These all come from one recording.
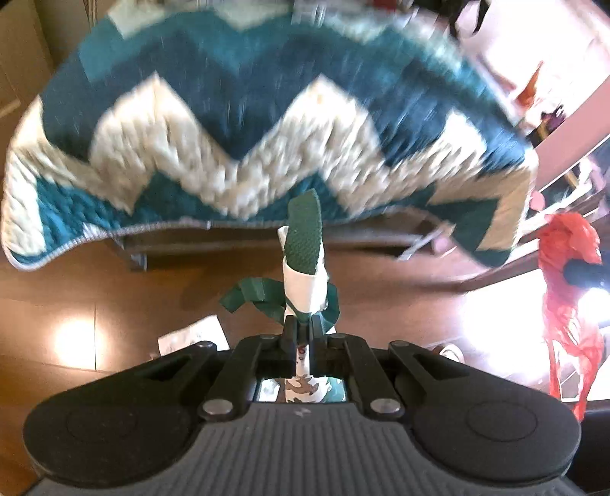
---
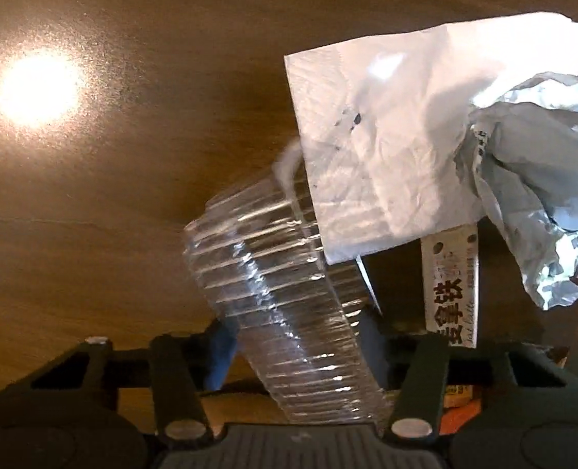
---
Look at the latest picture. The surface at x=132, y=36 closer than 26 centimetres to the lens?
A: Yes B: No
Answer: A
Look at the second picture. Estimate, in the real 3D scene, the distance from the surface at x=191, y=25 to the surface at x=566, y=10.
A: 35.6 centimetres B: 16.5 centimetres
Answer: B
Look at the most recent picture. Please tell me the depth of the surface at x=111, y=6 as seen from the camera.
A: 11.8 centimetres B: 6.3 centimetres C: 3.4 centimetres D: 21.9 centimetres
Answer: A
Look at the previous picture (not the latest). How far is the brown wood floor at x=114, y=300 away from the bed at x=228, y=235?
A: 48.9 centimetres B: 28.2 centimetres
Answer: B
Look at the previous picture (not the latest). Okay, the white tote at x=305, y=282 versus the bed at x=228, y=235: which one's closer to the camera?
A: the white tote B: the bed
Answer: A
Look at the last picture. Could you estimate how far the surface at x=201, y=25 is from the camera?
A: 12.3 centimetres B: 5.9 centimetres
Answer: A
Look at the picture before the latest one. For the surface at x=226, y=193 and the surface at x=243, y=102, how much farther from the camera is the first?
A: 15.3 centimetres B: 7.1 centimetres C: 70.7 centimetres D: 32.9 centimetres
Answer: B
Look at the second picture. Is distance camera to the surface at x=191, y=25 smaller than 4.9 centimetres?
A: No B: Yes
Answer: A
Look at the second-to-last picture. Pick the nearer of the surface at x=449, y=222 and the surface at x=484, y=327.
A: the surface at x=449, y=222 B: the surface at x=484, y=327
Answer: A
